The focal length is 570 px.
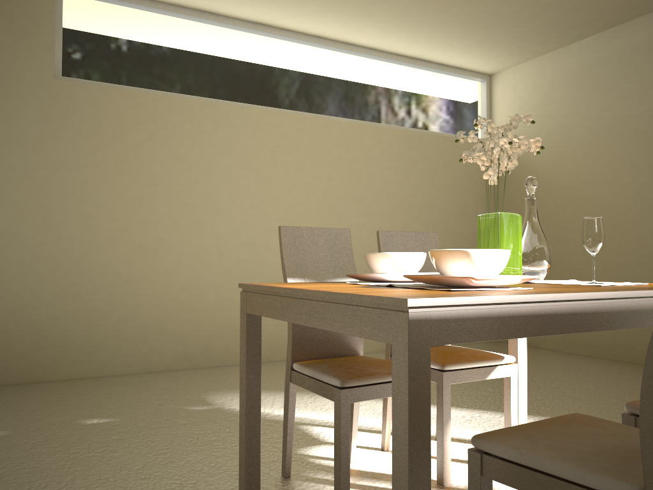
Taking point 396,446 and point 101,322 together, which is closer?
point 396,446

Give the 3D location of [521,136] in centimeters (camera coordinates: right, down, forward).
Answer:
(73, -40, 210)

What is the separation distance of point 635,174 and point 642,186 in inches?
5.0

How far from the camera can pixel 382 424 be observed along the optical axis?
261 cm

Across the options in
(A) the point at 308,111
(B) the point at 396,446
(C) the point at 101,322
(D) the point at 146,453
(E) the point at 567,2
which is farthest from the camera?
(A) the point at 308,111

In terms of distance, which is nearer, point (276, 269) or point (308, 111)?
point (276, 269)

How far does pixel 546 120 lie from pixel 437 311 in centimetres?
513

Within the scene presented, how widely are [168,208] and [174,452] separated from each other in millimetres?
2371

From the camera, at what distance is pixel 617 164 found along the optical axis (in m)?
5.05

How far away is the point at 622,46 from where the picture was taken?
16.5 ft

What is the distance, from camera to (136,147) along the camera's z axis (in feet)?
14.5

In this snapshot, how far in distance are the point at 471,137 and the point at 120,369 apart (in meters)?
3.36

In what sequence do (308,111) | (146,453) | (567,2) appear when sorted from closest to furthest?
(146,453)
(567,2)
(308,111)

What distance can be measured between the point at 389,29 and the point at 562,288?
4034 mm

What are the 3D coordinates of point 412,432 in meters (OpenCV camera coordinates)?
(0.18, 0.39, 1.17)

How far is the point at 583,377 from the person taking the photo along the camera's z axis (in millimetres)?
4303

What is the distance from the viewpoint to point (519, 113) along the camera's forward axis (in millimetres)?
6040

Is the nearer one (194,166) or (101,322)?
(101,322)

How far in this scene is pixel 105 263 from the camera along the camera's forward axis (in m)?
4.28

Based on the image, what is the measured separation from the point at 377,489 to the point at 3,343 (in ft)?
9.96

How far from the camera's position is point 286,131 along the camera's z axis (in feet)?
16.6

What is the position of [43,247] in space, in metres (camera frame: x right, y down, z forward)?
(-2.04, 0.02, 4.08)

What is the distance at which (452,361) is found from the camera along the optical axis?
7.39 feet
